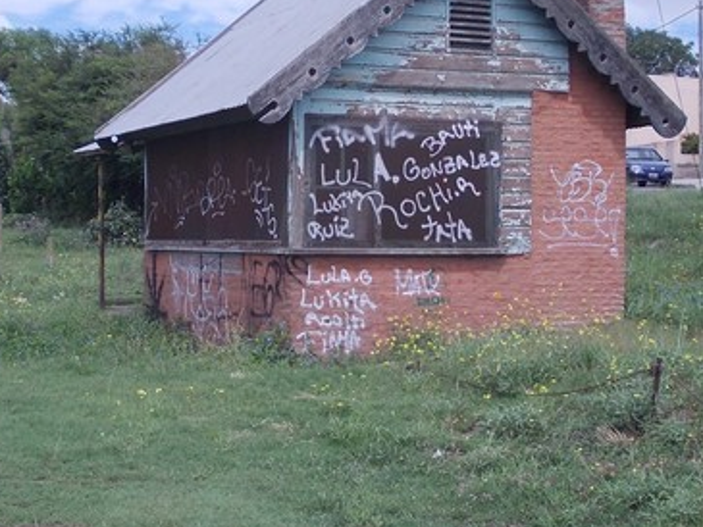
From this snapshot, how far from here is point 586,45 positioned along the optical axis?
14757 mm

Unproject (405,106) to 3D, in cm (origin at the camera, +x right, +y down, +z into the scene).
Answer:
(58, -170, 1427)

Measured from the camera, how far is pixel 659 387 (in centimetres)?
936

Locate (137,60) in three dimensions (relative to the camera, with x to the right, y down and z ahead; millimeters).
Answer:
(-6751, -6419, 41269)

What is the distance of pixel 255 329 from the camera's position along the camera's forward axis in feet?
48.2

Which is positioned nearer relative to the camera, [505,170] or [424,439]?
[424,439]

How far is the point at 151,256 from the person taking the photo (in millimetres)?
18803

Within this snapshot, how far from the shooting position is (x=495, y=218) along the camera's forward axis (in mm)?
14678

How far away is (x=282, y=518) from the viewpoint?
8033 millimetres

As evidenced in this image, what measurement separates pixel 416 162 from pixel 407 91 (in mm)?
777

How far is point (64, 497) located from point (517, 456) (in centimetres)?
302

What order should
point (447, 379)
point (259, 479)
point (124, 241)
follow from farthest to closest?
point (124, 241), point (447, 379), point (259, 479)

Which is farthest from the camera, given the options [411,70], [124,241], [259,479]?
[124,241]

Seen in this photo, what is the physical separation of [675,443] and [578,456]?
648mm

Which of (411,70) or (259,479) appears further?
(411,70)

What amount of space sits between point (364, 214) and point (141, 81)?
27.7m

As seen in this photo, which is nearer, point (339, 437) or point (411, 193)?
point (339, 437)

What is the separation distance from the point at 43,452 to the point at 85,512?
1.79m

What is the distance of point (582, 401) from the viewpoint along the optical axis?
32.3 ft

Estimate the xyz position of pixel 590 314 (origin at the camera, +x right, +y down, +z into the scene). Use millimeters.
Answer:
(2728, 582, 15275)

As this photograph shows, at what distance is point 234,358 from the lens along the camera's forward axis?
13.9m

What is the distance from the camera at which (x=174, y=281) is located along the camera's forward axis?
17.8 meters

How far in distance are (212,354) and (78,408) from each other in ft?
9.11
